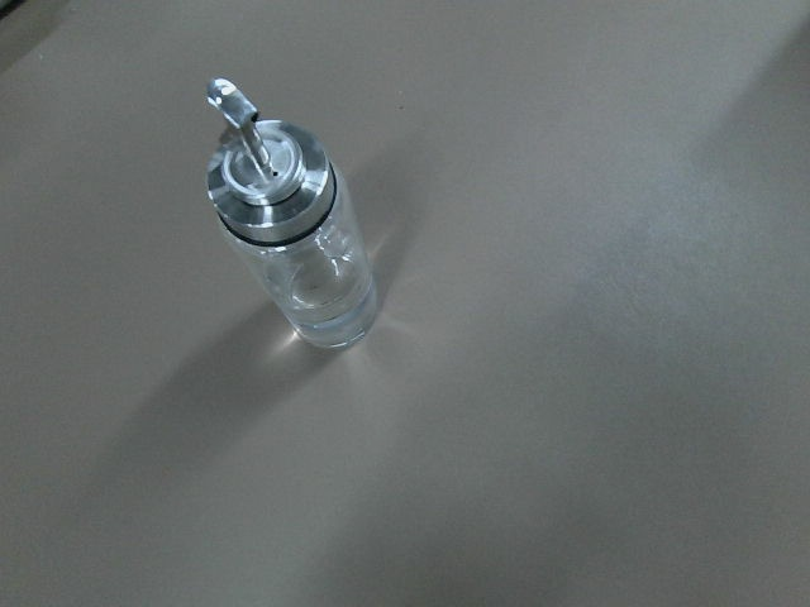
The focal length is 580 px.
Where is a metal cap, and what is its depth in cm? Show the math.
Position in the image: (271, 182)
Opposite edges: (209, 162), (328, 162)
Apparent size = 328 − 209 = 119 px
Physical size ≈ 4.9 cm
Distance from the camera = focal length × physical size ÷ apparent size = 580 × 4.9 ÷ 119 = 23.9 cm
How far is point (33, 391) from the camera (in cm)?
38.6
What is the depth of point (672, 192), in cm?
40.8
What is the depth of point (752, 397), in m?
0.36
